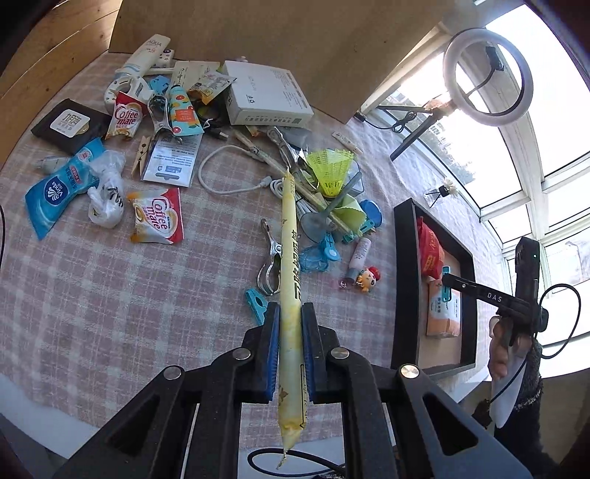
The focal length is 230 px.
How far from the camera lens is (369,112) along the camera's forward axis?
0.496 meters

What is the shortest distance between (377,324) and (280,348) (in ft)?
0.815

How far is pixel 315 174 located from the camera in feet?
0.958

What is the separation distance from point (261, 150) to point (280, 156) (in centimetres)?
3.7

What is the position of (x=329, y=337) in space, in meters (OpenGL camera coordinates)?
(0.017, -0.038, -0.092)

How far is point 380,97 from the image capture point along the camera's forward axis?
437 mm

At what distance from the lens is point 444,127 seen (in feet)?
1.707

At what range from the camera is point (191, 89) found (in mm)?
234

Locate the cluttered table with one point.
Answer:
(92, 287)

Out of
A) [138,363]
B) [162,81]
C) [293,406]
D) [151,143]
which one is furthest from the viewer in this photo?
[162,81]

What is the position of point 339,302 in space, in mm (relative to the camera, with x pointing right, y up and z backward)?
(62, -68, -283)

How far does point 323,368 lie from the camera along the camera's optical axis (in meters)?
0.075

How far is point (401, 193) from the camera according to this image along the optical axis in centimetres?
44.6

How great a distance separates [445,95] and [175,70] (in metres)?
0.550

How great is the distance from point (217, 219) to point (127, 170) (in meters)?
0.126

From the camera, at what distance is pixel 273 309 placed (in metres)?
0.110

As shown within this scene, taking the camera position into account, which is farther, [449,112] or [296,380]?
[449,112]

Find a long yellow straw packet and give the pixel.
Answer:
[288, 258]

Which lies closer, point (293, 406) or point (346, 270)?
point (293, 406)
